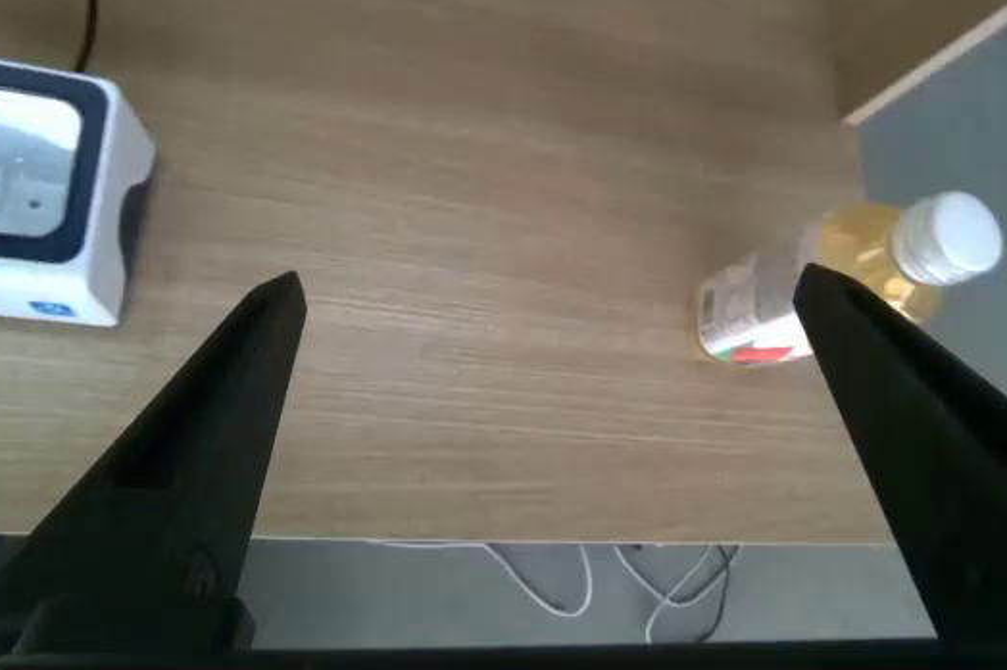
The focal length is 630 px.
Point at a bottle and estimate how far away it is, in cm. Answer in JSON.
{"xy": [911, 250], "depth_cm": 27.0}
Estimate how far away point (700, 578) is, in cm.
116.8
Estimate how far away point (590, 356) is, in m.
0.40
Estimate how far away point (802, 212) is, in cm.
48.2
